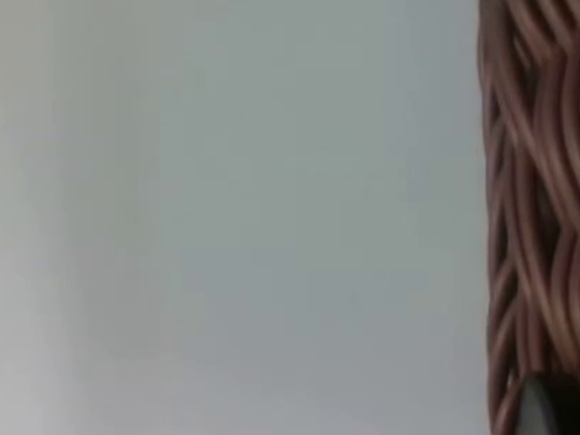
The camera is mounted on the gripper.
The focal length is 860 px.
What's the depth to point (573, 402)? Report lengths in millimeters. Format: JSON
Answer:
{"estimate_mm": 131}
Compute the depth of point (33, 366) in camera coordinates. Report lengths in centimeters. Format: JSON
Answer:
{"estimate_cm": 31.5}
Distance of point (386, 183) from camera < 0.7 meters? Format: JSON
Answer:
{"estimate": true}
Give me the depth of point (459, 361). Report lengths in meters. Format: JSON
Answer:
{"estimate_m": 0.345}
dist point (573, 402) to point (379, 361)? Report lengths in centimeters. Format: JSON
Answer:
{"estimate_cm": 21.0}
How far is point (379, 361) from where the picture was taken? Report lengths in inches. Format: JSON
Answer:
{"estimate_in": 13.4}
